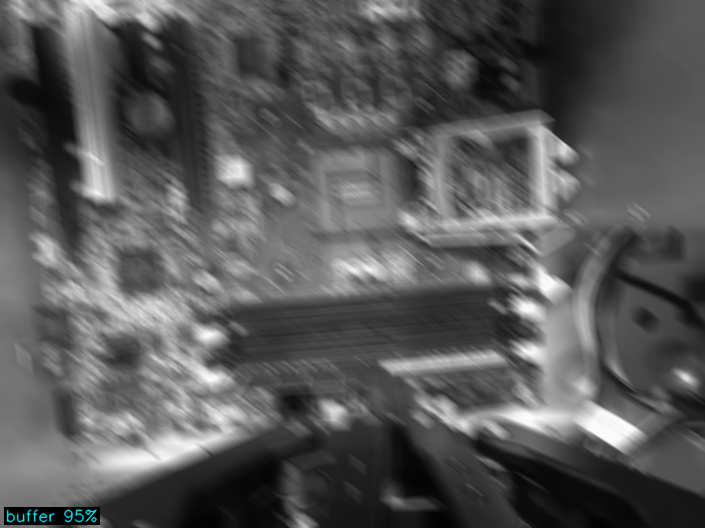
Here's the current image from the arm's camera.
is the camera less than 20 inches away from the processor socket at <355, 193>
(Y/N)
Y

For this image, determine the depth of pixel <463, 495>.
~3.1 inches

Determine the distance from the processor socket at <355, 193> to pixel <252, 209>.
~2.0 inches

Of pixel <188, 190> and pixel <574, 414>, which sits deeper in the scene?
pixel <574, 414>

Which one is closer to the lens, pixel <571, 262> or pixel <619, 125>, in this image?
pixel <619, 125>

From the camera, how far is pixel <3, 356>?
~7.5 inches

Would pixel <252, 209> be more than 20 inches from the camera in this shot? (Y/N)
N

